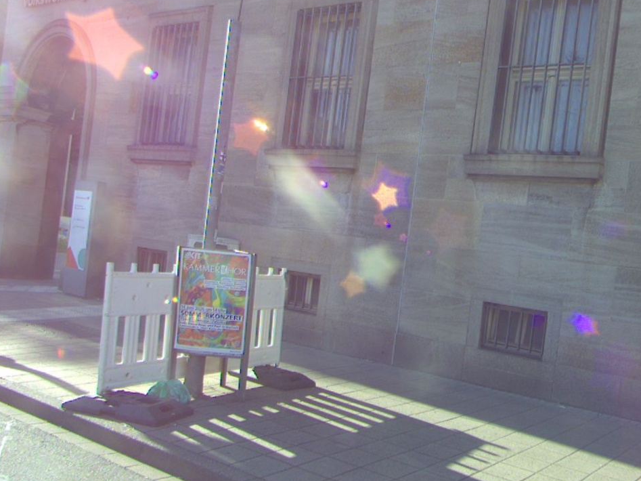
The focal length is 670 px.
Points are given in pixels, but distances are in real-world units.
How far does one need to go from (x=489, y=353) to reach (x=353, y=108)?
12.1ft

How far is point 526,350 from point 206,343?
11.7ft

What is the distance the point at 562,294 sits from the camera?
22.6ft

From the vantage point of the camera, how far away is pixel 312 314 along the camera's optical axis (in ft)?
31.3

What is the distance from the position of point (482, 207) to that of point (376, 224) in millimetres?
1547

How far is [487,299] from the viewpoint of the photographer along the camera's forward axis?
7.51 metres

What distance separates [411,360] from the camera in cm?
811

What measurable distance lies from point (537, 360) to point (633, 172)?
7.26 ft

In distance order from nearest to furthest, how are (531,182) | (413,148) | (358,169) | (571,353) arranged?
(571,353) → (531,182) → (413,148) → (358,169)

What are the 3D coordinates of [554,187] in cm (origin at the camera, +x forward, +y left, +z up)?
(708, -257, 58)

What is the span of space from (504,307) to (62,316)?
661cm

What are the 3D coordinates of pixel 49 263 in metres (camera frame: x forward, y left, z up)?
(16.05, 5.76, -0.51)

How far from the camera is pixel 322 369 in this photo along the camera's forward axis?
7815mm

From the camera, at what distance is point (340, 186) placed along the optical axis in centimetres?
915

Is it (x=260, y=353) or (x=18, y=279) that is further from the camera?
(x=18, y=279)

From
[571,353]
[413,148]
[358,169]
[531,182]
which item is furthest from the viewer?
[358,169]

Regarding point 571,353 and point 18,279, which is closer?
point 571,353

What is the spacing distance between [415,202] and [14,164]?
10060 mm

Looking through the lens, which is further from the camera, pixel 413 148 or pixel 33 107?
pixel 33 107

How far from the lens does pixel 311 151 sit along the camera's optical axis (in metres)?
9.41

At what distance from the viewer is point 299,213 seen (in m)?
9.63

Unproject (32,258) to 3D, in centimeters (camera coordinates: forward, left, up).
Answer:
(1559, 592, -40)

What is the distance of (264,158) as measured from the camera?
10.2 metres
